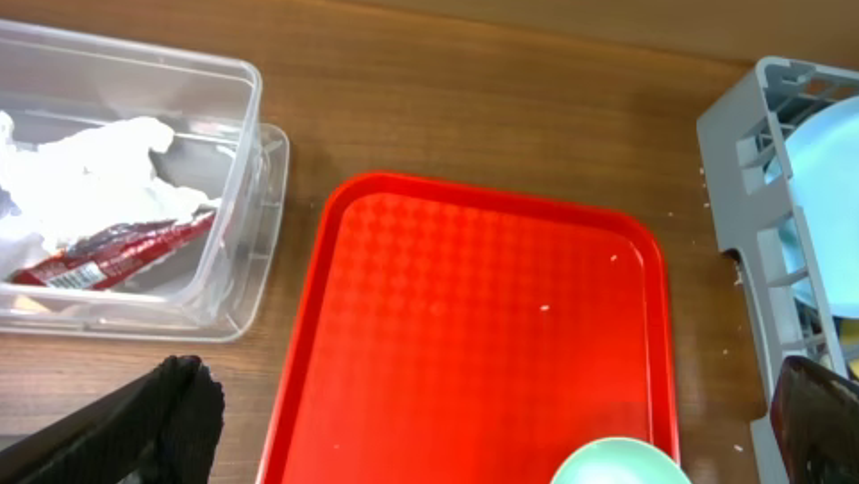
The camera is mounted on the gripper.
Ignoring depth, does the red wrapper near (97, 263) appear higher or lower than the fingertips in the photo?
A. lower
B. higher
B
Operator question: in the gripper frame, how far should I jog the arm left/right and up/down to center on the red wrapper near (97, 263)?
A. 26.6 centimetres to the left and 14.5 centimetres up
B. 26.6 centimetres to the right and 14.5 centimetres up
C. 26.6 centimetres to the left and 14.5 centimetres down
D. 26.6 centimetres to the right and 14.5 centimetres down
C
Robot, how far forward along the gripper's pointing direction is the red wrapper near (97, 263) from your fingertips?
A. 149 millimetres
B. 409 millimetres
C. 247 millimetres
C
